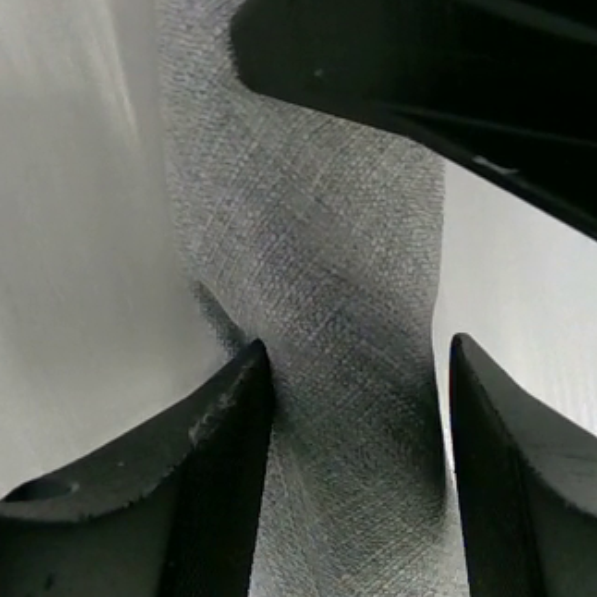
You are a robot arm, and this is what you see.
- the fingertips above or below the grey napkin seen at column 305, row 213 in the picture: below
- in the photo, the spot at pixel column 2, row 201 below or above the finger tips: above
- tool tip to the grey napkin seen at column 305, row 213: 36 millimeters
